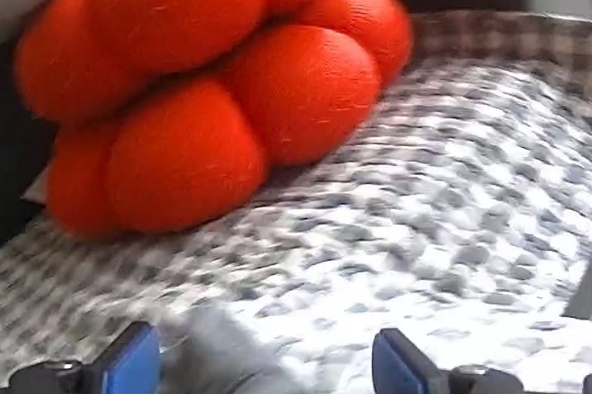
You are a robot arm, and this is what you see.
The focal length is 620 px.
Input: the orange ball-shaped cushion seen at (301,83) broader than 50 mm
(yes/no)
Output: Yes
